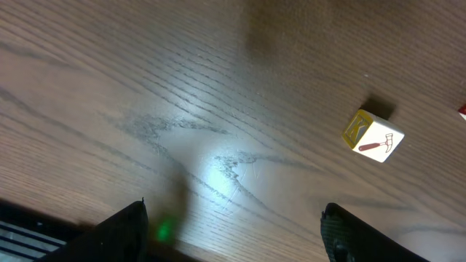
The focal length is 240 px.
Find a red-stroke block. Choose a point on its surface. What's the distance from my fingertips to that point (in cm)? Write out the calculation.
Where the fingertips would meet: at (232, 215), depth: about 9.5 cm
Red-stroke block: at (373, 136), depth: about 19.1 cm
Ahead = object depth - fingertip depth = 19.1 - 9.5 = 9.6 cm
Right of the fingertips: about 11.3 cm
Down from the fingertips: about -3.0 cm
Distance = sqrt(ahead^2 + right^2 + down^2) = sqrt(9.6^2 + 11.3^2 + (-3.0)^2) = 15.1 cm
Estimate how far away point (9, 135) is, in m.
0.245
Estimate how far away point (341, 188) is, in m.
0.249
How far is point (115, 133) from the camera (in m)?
0.237
